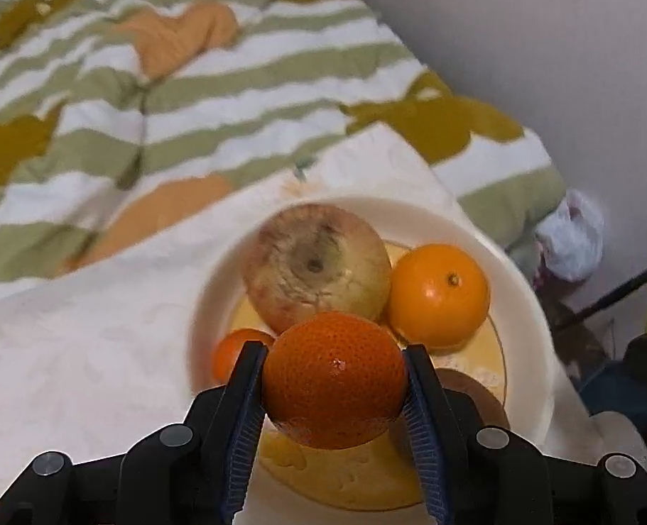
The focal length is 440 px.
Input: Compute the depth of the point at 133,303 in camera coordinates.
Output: ~24.2 cm
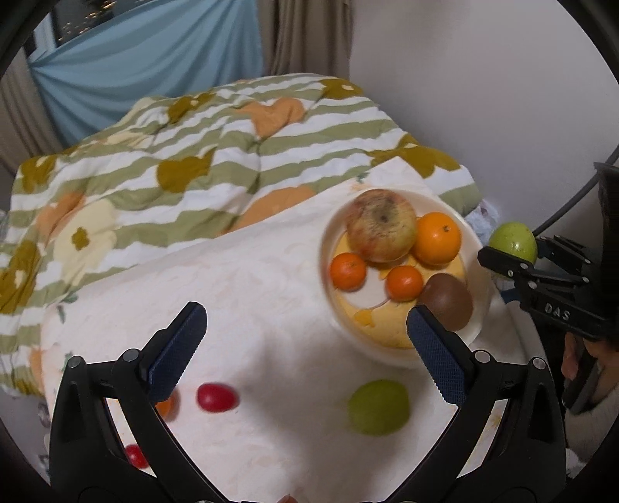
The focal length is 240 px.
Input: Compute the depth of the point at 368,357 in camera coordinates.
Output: ~19.8 cm
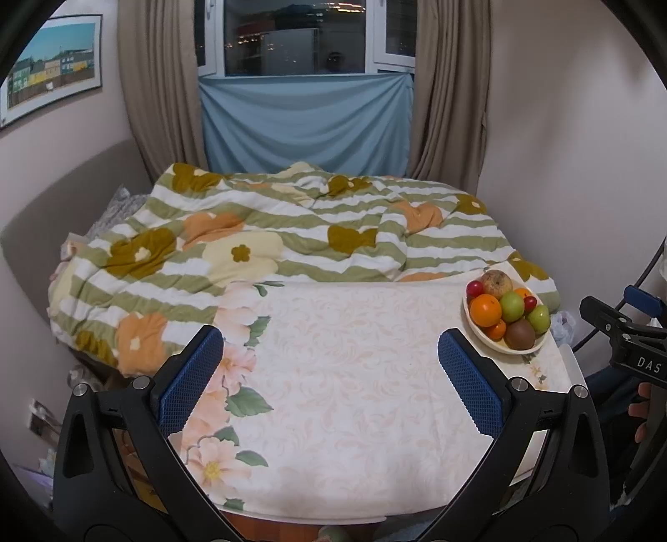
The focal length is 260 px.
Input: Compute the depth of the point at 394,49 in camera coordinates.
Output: ~111.9 cm
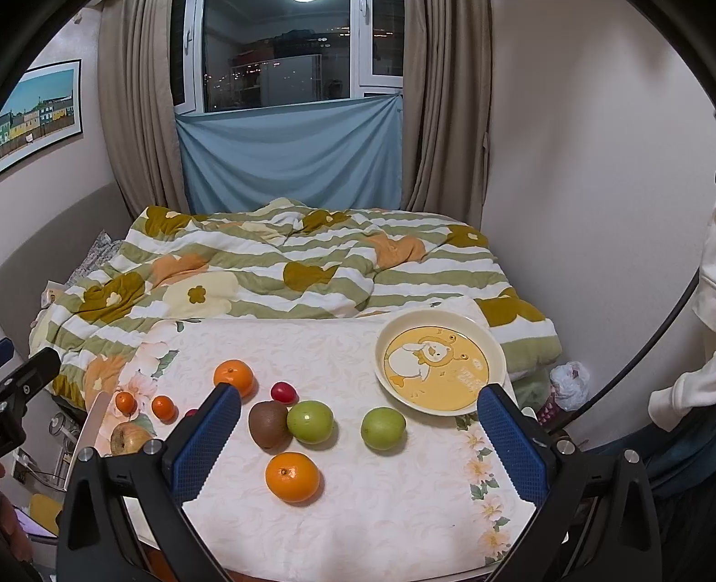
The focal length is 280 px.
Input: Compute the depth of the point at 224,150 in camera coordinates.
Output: ~134.9 cm
